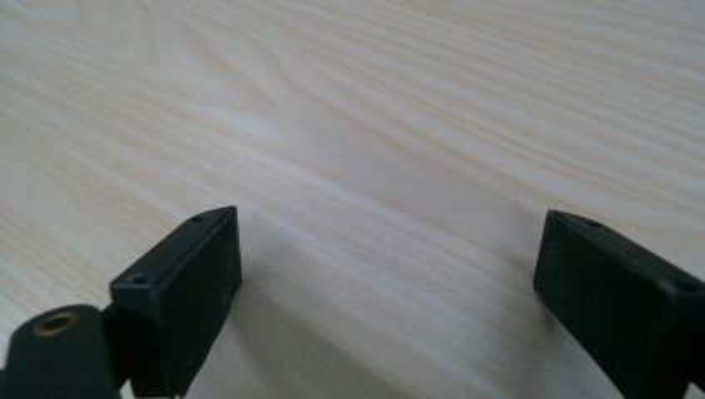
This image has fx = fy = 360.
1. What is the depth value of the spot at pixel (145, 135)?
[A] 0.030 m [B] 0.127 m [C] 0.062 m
B
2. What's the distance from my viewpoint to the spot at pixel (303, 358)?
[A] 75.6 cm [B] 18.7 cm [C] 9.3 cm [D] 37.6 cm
C
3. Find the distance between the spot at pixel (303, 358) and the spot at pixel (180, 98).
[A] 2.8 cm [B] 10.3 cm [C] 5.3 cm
B
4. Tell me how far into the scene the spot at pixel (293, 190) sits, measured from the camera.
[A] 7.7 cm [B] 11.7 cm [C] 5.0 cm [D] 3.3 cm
B
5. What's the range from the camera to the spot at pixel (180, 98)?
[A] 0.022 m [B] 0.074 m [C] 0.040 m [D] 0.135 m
D
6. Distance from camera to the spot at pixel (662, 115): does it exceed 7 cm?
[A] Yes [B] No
A
